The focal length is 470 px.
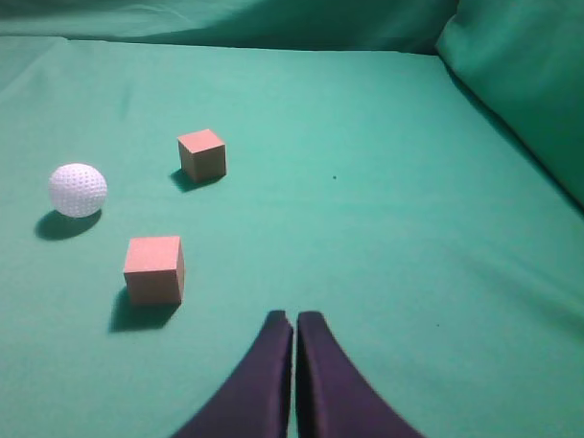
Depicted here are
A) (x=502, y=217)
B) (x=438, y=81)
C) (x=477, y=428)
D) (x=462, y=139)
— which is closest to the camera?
(x=477, y=428)

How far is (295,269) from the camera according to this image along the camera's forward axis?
28.2cm

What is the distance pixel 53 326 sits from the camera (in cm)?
24.9

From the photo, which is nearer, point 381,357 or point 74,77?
point 381,357

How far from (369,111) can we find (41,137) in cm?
28.7

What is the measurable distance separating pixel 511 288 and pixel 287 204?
0.150m

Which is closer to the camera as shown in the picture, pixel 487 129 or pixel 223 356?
pixel 223 356

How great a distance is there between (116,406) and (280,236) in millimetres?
135

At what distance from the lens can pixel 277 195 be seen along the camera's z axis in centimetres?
33.8

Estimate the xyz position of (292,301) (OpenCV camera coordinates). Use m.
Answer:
(0.001, 0.046, 0.263)

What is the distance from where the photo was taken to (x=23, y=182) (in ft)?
1.141

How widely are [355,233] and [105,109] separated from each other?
0.273 m

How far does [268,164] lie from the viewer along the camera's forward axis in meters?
0.369

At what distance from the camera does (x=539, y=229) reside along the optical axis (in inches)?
12.27

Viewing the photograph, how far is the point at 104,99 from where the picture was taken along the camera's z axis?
45.3 centimetres

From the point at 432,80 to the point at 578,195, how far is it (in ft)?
0.696

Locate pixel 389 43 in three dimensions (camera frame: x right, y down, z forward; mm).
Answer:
(117, -209, 556)

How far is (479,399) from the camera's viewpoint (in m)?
0.220

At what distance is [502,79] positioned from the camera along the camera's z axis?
41.4cm

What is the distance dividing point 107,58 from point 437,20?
37.7cm

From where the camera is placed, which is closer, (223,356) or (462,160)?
(223,356)

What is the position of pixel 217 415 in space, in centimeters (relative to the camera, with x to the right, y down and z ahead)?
(-1.1, 2.9, 7.2)

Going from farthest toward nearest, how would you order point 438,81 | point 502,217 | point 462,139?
1. point 438,81
2. point 462,139
3. point 502,217
